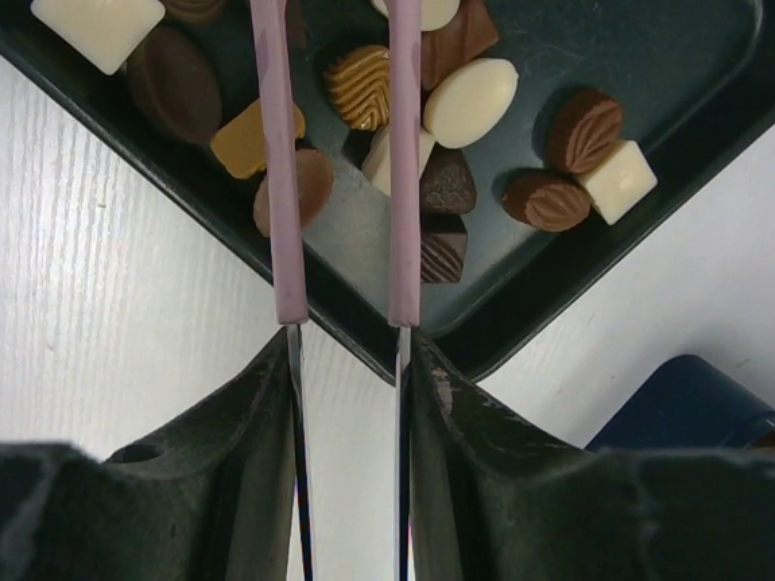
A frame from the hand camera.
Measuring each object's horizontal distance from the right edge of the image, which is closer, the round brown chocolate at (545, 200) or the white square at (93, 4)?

The round brown chocolate

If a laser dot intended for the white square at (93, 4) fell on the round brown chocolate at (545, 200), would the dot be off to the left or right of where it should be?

Right

